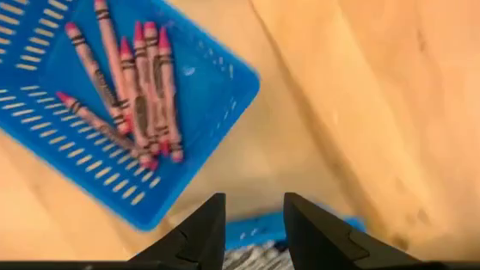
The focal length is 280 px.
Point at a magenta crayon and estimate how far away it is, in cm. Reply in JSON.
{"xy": [165, 85], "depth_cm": 19.3}
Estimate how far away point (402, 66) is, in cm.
18.1
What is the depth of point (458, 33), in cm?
17.3
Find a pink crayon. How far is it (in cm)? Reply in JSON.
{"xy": [79, 109], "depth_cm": 20.3}
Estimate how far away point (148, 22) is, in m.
0.185
